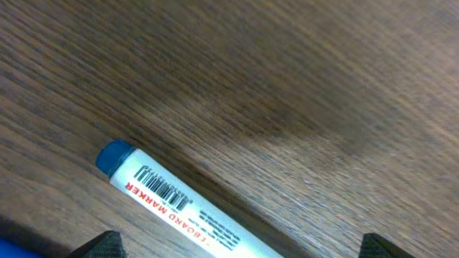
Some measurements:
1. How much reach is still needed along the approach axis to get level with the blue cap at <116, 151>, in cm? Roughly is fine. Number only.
2
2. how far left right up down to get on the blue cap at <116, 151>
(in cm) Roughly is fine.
left 5, up 2
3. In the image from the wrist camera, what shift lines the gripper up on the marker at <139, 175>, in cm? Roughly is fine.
left 4, up 2
